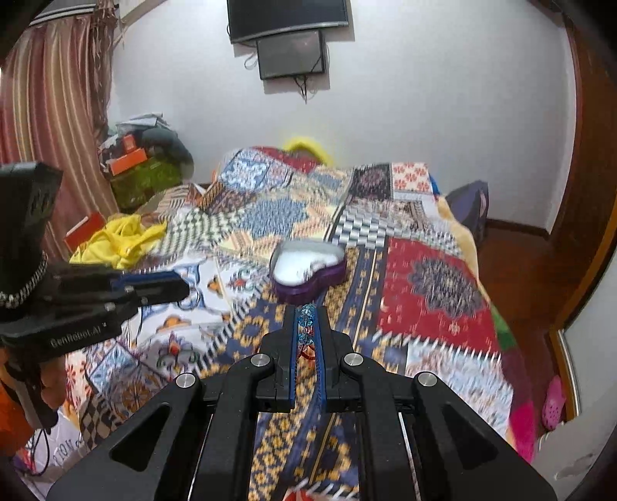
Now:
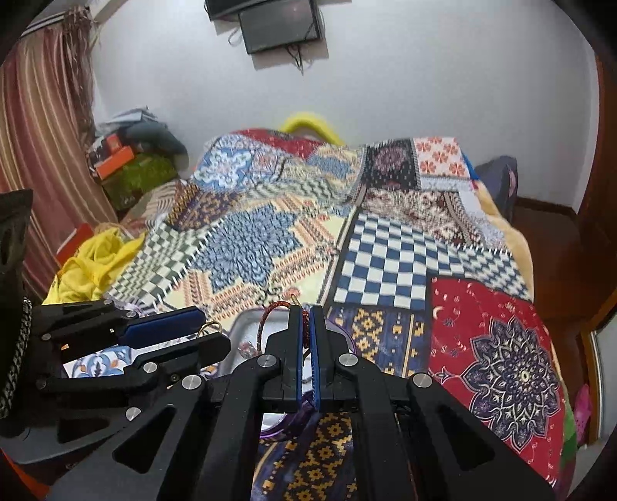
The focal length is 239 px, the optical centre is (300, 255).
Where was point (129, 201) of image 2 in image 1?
[136, 200]
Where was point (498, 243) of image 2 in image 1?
[444, 230]
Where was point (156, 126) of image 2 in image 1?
[169, 134]
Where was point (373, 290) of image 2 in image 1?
[353, 240]
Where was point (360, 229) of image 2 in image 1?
[346, 212]
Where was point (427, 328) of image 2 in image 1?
[384, 255]
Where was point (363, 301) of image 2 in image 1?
[347, 244]
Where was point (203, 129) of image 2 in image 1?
[212, 142]
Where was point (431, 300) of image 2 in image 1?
[387, 245]
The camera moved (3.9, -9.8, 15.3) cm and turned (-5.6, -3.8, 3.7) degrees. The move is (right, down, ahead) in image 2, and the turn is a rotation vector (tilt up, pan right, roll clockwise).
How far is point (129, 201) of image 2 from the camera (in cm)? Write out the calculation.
In image 1: (136, 200)
Lens distortion: too large to triangulate
Estimated depth ≈ 131.1 cm
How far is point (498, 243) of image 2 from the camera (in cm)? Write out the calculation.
In image 1: (444, 230)
Lens distortion: too large to triangulate
Estimated depth ≈ 26.4 cm
